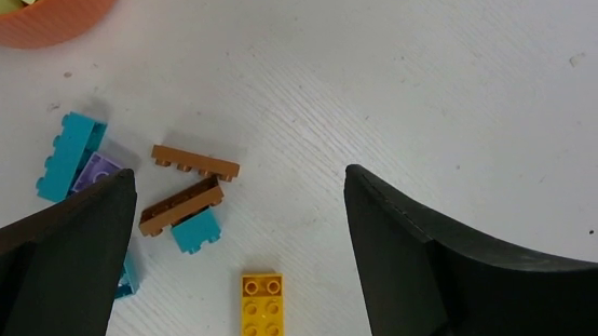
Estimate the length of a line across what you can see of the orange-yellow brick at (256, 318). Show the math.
Actual size ≈ 2.9 cm
Edge pixels: (242, 318), (282, 318)
Apparent size = 282 − 242 = 40 px
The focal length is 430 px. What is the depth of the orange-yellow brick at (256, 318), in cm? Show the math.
Depth = focal length × actual size ÷ apparent size = 430 × 2.9 ÷ 40 = 31.2 cm
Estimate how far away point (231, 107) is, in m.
0.341
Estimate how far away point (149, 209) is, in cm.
32.5
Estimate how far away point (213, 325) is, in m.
0.326
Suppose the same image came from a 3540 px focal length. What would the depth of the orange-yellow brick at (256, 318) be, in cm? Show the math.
Depth = focal length × actual size ÷ apparent size = 3540 × 2.9 ÷ 40 = 256.6 cm
